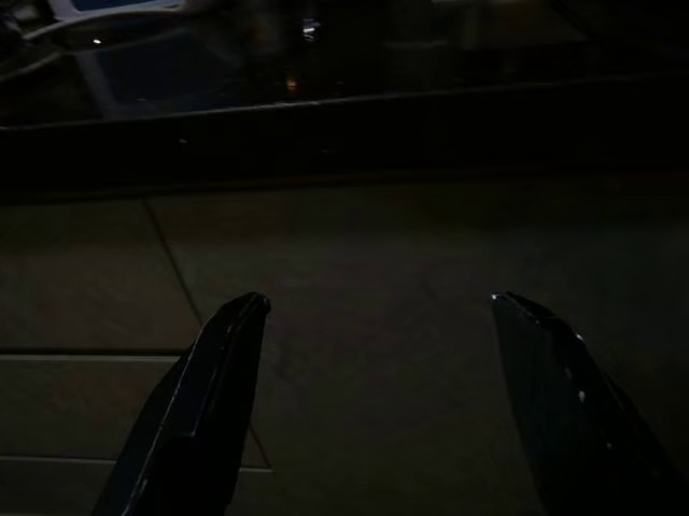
Depth to the surface at 145,215, please. Answer: approximately 31.4 centimeters
What's the camera depth reading for the surface at 514,348? Answer: approximately 10.0 centimeters
Estimate the distance from the camera to the surface at 497,197. Answer: approximately 27.3 centimeters
Depth to the surface at 120,295, please. Answer: approximately 36.9 centimeters
How far is the surface at 514,348 from the surface at 145,215? Answer: approximately 28.7 centimeters
I need the actual distance from the surface at 75,348 to the surface at 160,302, not the on-screen one. Answer: approximately 13.1 centimeters
What depth would a depth sensor at the camera report for the surface at 75,348? Answer: approximately 42.3 centimeters
